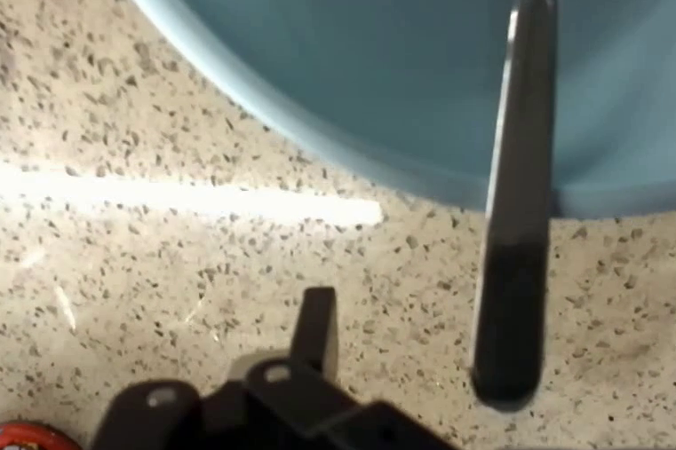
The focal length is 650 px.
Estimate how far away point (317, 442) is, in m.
0.094
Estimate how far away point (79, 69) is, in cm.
20.2
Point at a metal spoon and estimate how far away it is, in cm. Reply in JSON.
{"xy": [525, 148], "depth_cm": 12.1}
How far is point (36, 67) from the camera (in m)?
0.203
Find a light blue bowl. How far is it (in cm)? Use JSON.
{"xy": [356, 61], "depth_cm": 14.4}
